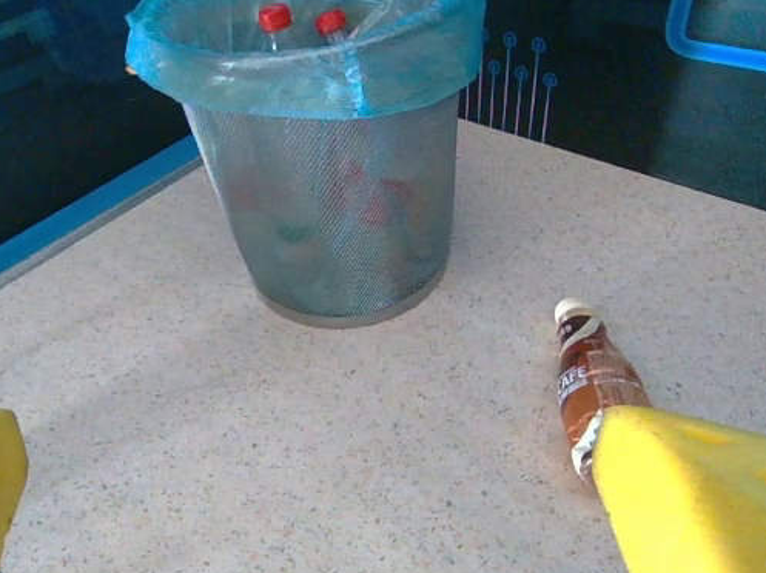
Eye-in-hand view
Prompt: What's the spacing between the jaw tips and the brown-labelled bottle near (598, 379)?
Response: ~15.6 in

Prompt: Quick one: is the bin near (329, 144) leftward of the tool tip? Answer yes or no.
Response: no

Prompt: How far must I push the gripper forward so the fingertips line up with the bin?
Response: ~13.2 in

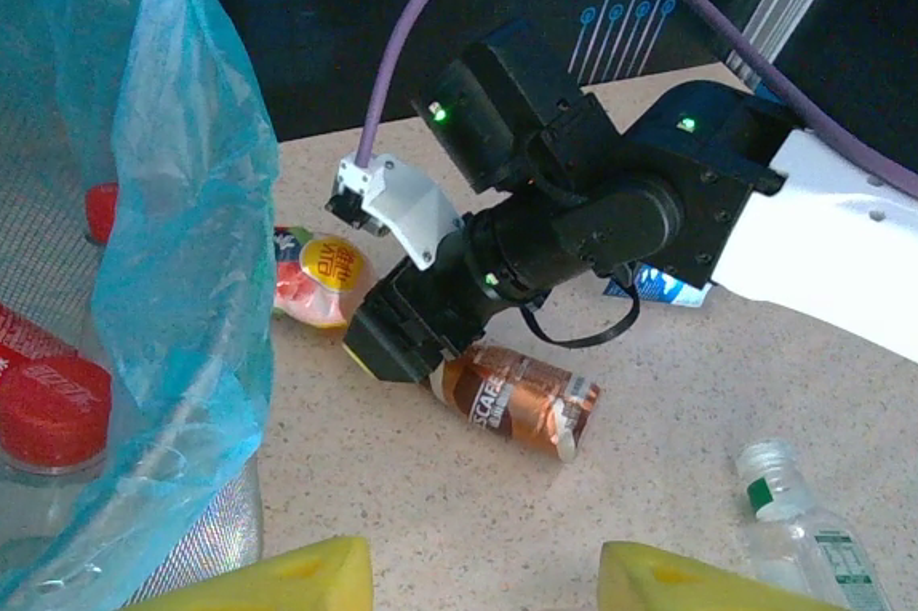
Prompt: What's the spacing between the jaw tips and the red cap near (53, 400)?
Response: ~5.8 in

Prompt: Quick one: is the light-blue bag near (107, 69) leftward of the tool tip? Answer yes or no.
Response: yes

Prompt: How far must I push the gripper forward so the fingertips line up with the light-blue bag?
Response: ~5.6 in

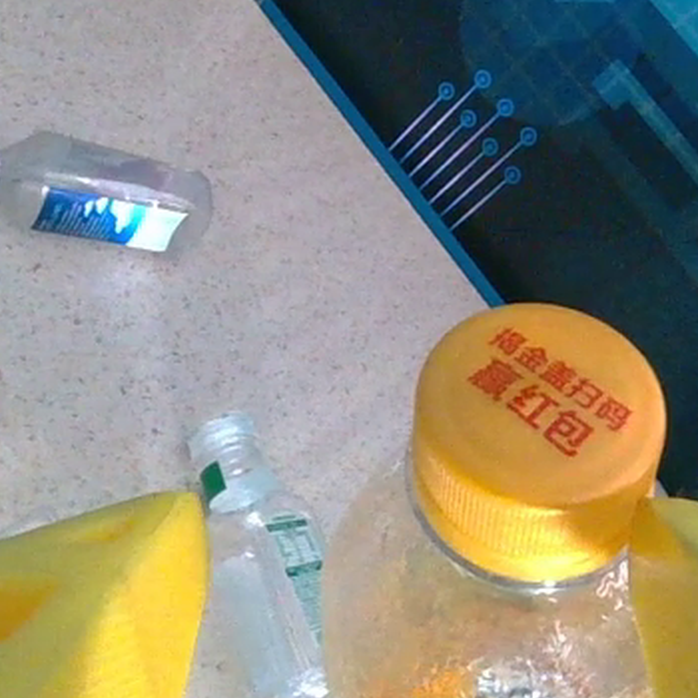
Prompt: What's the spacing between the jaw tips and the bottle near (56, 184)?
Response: ~17.4 in

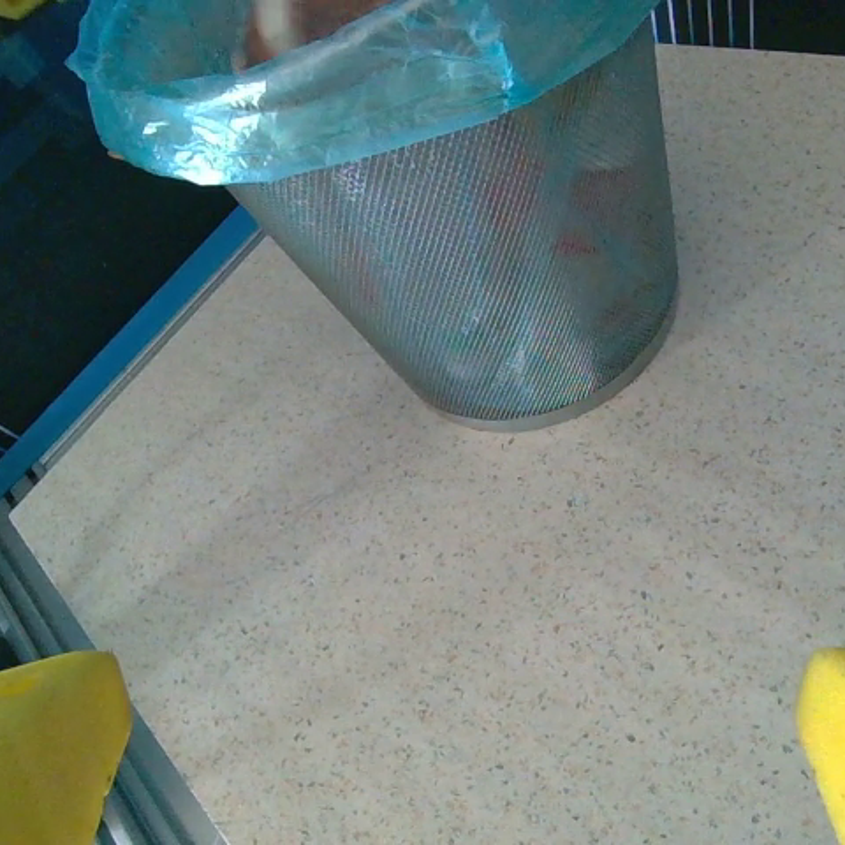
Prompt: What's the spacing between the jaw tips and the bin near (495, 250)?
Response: ~10.3 in

